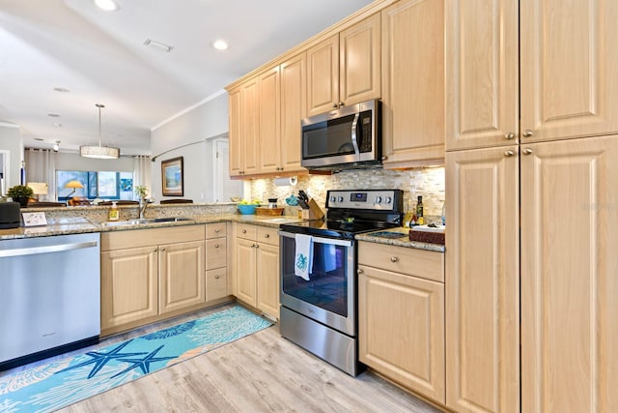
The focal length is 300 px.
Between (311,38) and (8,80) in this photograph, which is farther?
(8,80)

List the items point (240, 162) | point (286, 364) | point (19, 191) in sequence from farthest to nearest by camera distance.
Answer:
1. point (240, 162)
2. point (19, 191)
3. point (286, 364)

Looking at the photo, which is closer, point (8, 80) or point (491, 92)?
point (491, 92)

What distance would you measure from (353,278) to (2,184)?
7.73 m

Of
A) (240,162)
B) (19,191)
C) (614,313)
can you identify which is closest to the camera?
(614,313)

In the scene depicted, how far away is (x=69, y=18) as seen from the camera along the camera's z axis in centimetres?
246

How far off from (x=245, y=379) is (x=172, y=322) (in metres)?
1.18

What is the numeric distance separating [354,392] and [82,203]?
5.73m

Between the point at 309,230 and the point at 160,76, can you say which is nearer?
the point at 309,230

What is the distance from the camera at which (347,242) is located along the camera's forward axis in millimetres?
1866

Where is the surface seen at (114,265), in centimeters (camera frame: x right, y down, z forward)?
(-153, 46, 239)

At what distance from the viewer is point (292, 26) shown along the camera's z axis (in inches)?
100

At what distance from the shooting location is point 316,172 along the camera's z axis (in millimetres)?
2748

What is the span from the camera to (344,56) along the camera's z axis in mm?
2256

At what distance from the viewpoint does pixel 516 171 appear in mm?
1268

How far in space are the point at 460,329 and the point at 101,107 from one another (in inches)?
236

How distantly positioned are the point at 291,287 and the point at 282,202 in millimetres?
1315

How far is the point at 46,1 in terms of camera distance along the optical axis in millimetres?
2230

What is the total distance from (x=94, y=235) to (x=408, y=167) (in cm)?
229

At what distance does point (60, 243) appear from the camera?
2.08 metres

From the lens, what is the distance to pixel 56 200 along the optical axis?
9188mm

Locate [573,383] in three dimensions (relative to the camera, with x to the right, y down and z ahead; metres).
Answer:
(1.00, 0.67, 1.16)

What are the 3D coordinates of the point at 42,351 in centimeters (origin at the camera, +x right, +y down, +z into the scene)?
(-181, 98, 206)
